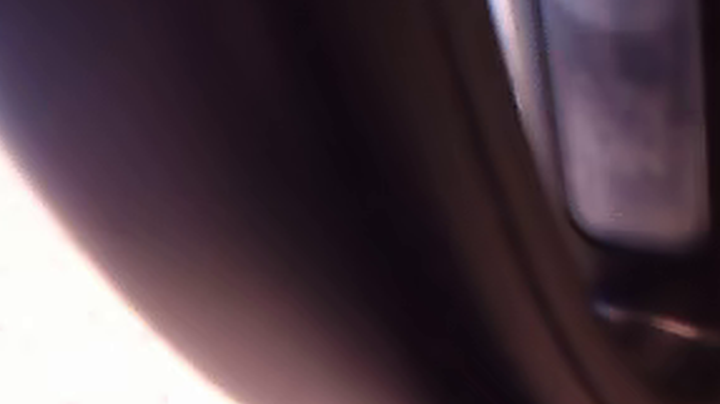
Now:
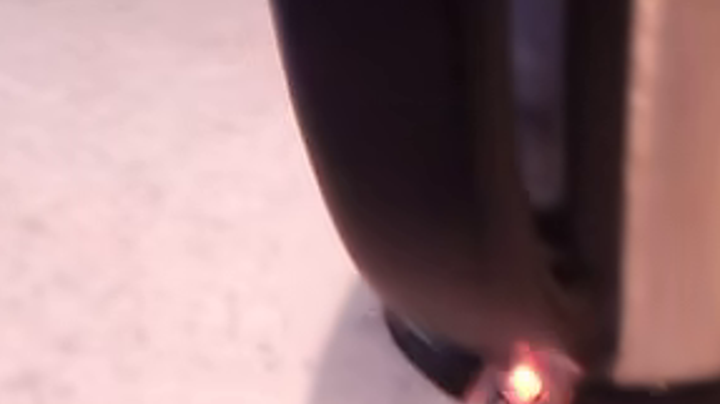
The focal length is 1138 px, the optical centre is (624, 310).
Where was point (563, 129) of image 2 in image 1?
[696, 99]
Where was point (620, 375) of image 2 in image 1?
out of view
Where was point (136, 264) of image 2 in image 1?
hidden
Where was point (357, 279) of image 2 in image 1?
hidden
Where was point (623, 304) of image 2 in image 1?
out of view
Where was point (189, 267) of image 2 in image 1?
hidden
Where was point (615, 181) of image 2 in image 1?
out of view
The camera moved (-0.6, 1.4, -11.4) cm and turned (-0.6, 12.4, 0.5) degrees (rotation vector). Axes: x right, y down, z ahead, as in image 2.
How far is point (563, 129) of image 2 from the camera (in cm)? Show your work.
Same point in image 1: (696, 99)
Lens distortion: small
With the camera's turn undone = (696, 99) rotated by (0.6, -12.4, -0.5) degrees = (446, 85)
Shift in x = 446 - 563 = -117 px
Pixels from centre = 446 - 624 = -178 px
Depth = (focal length * move right - pixels from centre * move ahead) / shift = (1138 * (-0.6) - (-178) * (-11.4)) / (-117) = (-682.8 - 2029.2) / (-117) = -2712 / (-117) = 23.2 cm
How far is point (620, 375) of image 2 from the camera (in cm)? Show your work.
Same point in image 1: out of view, so can't triangulate
Estimated depth: about 28.5 cm
